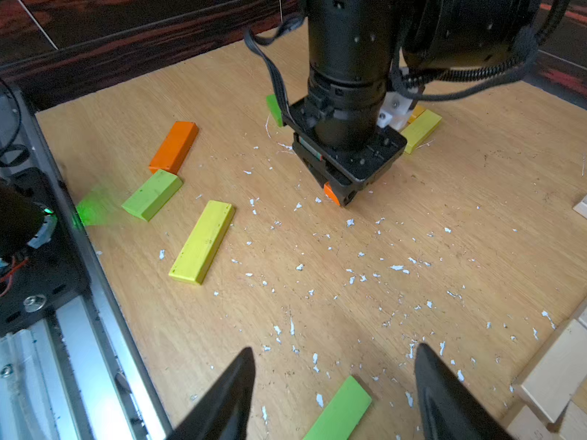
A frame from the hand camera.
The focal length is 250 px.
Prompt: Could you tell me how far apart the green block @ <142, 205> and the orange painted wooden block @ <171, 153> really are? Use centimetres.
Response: 8 centimeters

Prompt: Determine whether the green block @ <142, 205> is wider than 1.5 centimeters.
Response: yes

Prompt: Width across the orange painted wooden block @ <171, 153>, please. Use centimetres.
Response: 4 centimeters

